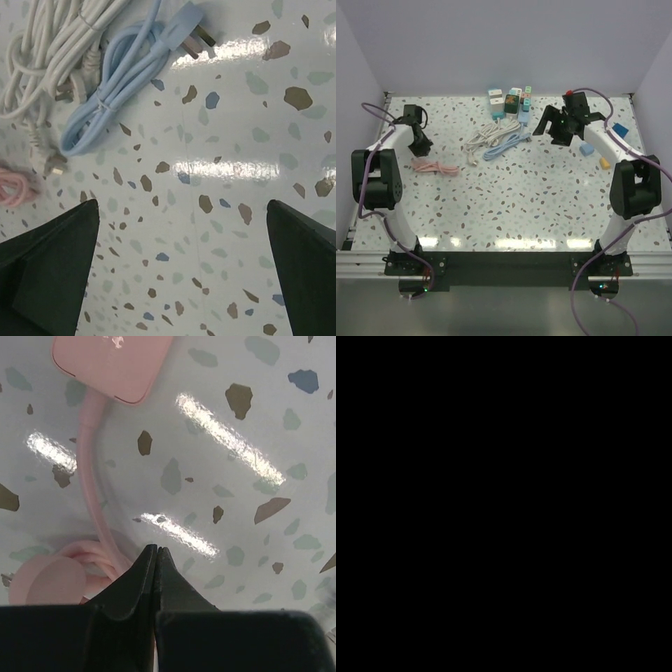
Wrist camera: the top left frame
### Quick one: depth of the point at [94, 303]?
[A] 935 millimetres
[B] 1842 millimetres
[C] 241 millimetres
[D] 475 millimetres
D

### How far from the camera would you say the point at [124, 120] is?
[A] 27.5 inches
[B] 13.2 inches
B

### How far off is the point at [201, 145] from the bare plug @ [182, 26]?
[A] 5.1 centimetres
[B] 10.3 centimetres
B

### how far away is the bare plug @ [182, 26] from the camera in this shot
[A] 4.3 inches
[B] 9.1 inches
B

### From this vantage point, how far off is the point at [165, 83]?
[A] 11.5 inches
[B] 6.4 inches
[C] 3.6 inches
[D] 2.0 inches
A

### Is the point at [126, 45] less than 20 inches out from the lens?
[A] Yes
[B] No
A

